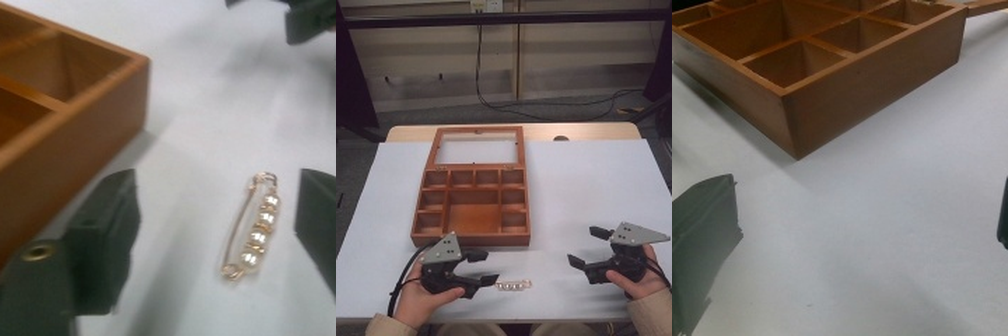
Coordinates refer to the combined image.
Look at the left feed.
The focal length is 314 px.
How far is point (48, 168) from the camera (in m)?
0.133
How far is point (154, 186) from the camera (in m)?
0.181
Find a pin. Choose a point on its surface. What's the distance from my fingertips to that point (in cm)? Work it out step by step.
Where the fingertips would meet: pixel (214, 194), depth ≈ 11.4 cm
Pin: pixel (251, 227), depth ≈ 17.4 cm
Ahead = object depth - fingertip depth = 17.4 - 11.4 = 6.0 cm
Right of the fingertips ≈ 2.6 cm
Down from the fingertips ≈ 2.2 cm
Distance = √(ahead² + right² + down²) = √(6.0² + 2.6² + 2.2²) = 6.9 cm
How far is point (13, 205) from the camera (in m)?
0.122
